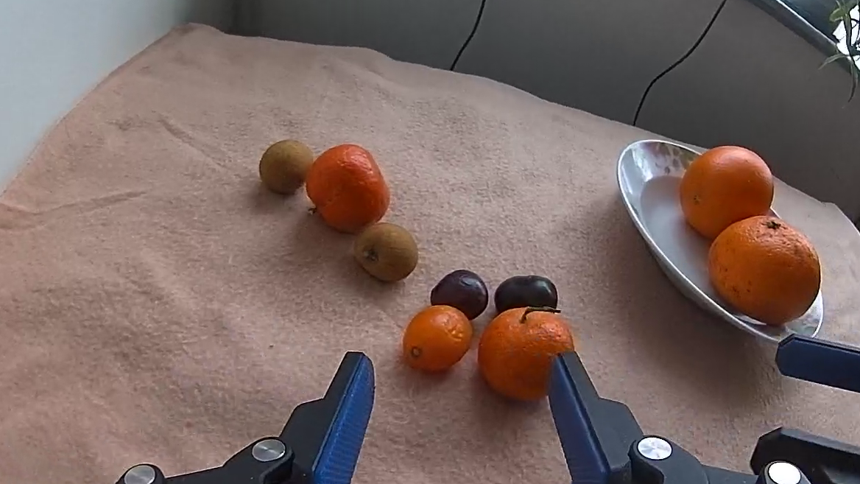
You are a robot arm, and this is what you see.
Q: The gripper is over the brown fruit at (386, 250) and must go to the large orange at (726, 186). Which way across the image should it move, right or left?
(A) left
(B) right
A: (B)
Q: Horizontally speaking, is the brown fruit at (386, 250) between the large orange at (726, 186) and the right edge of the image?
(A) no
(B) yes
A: (A)
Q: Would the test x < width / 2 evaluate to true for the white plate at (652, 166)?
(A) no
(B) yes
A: (A)
